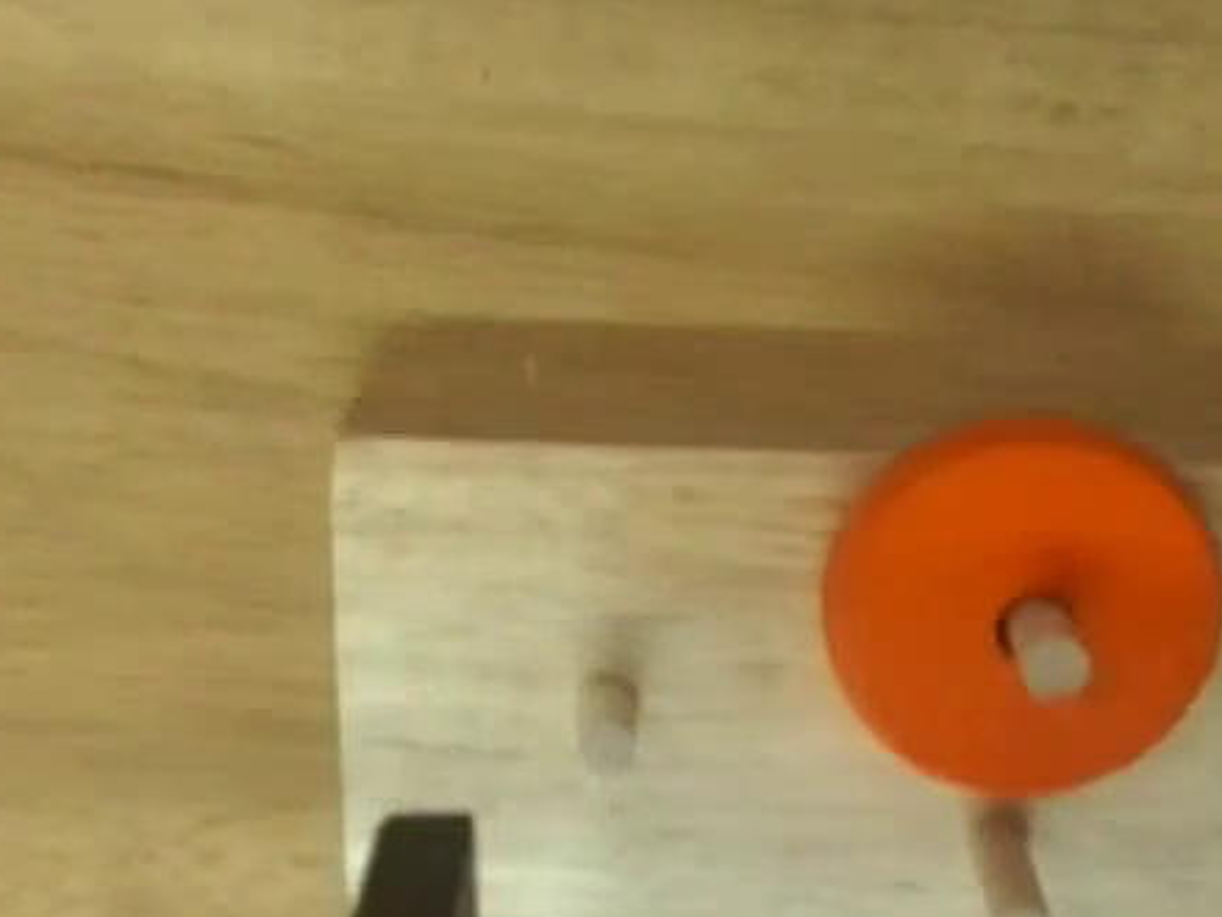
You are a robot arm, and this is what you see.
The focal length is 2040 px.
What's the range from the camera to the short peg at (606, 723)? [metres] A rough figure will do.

0.20

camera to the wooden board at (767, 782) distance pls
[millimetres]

208

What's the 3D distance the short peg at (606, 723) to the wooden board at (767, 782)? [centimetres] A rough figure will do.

2

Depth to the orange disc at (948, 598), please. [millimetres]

185

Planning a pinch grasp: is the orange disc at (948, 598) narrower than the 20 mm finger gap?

no

